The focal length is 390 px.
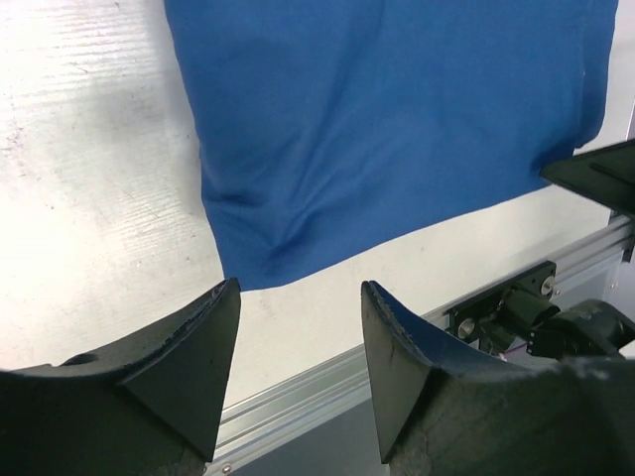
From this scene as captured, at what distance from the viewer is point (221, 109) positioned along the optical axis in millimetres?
223

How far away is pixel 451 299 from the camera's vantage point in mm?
501

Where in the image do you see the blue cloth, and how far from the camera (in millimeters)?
[398, 129], 280 millimeters

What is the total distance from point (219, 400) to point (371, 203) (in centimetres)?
19.3

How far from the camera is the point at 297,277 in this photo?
0.869 ft

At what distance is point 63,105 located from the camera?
24.9 centimetres

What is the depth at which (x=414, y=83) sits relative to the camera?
0.28m

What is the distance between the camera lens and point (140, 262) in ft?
1.00

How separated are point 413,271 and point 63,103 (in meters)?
0.36

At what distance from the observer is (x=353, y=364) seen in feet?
1.50

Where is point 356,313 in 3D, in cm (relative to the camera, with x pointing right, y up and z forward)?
(4.6, -7.9, 43.2)

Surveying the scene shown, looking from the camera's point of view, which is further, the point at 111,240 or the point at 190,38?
the point at 111,240

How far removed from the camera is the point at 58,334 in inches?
11.63

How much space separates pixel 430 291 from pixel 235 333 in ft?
1.24

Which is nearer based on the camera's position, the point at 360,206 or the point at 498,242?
the point at 360,206

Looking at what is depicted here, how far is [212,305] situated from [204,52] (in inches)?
6.40

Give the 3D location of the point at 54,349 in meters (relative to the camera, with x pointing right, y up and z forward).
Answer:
(-0.202, -0.083, 0.298)

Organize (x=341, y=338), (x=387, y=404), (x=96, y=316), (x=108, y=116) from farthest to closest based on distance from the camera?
(x=341, y=338) > (x=96, y=316) > (x=108, y=116) > (x=387, y=404)
